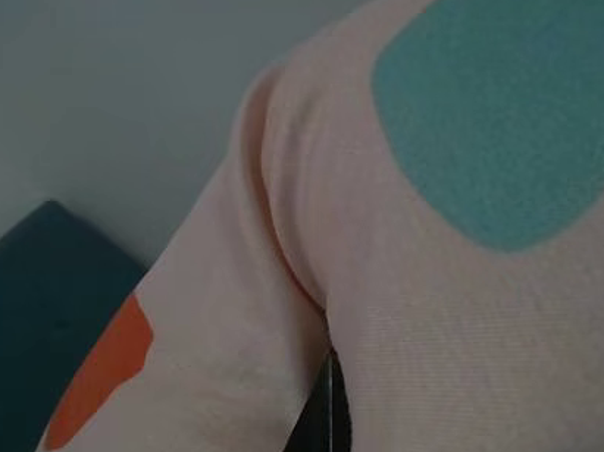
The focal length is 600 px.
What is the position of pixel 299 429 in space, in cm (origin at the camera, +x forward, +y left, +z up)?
(8.2, 0.0, -2.8)

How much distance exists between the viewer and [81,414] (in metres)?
0.139

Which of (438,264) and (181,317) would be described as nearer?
(438,264)

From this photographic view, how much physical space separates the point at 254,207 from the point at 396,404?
0.057 m

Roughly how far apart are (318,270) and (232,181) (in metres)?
0.032

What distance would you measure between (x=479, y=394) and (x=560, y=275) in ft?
0.047

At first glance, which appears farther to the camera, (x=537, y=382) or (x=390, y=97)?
(x=390, y=97)

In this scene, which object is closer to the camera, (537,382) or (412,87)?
(537,382)

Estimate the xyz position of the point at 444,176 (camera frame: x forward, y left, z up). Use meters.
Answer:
(0.069, -0.017, 0.006)

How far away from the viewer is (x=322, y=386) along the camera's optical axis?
0.083 meters

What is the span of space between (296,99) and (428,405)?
0.063 metres

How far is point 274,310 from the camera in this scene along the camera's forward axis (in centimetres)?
10.5

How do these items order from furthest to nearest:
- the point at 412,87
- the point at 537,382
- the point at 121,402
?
1. the point at 121,402
2. the point at 412,87
3. the point at 537,382

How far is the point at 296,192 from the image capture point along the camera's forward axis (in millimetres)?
103

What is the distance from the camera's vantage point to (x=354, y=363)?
0.074 metres

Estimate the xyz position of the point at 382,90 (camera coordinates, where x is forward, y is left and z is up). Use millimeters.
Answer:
(82, -11, 18)

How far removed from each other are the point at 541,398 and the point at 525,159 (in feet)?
0.083

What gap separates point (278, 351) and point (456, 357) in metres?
0.047

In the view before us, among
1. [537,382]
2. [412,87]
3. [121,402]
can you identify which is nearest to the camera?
[537,382]

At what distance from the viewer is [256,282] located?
109mm

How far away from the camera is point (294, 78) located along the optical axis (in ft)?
0.356

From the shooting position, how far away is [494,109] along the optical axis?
6.8 cm

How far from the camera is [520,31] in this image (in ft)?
0.232
